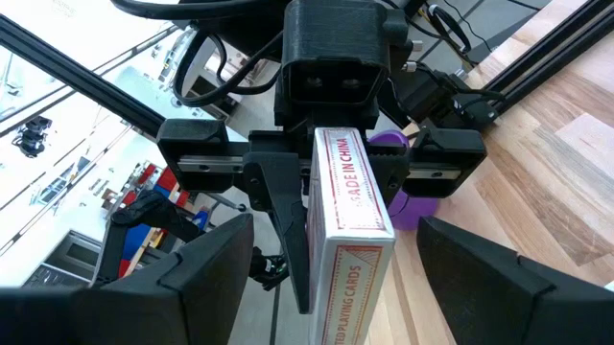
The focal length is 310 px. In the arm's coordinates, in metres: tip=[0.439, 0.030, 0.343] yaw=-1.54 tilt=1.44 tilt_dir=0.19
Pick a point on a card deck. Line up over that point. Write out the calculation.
Card deck: pixel (347, 230)
Going straight down, the gripper lands at: (338, 227)
Error right in the picture ≈ 0.013 m
Error up in the picture ≈ -0.020 m
Picture right, in the arm's axes = (cos(yaw), sin(yaw)) = (cos(-1.54), sin(-1.54)) = (0.031, -1.000)
Picture up, in the arm's axes = (-sin(yaw), cos(yaw)) = (1.000, 0.031)
Move = error right × picture right + error up × picture up = 0.013 × (0.031, -1.000) + (-0.020) × (1.000, 0.031) = (-0.020, -0.014) m
New position = tip + move = (0.439, 0.030) + (-0.020, -0.014) = (0.419, 0.016) m
Length of the move = √((-0.020)² + (-0.014)²) = 0.024 m
Already lined up (within 0.02 m)? 0.024 ≥ 0.02, so no
